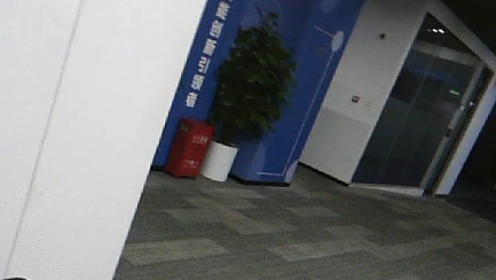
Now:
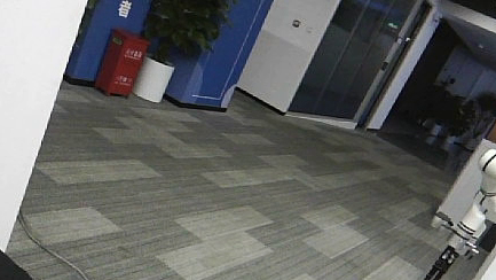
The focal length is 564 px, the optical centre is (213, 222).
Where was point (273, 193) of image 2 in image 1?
[341, 265]
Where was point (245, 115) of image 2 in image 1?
[309, 188]
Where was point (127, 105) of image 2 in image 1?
[195, 185]
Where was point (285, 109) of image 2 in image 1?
[349, 180]
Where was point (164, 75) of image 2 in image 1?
[228, 155]
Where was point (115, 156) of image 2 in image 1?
[185, 235]
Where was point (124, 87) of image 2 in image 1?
[191, 170]
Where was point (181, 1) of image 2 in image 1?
[243, 89]
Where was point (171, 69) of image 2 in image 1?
[235, 150]
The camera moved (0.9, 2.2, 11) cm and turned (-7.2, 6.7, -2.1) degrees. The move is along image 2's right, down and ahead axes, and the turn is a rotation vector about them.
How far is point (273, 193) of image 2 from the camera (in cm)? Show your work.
Same point in image 1: (341, 265)
Lens distortion: small
With the camera's turn undone = (341, 265) rotated by (7.2, -6.7, 2.1) degrees = (273, 197)
Parallax in y = 197 - 193 = 4 px, too small to triangulate
Estimated depth: about 449.8 cm
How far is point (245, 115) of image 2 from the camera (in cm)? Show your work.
Same point in image 1: (309, 188)
Lens distortion: small
With the camera's turn undone = (309, 188) rotated by (7.2, -6.7, 2.1) degrees = (246, 119)
Parallax in y = 119 - 115 = 4 px, too small to triangulate
Estimated depth: about 667.1 cm
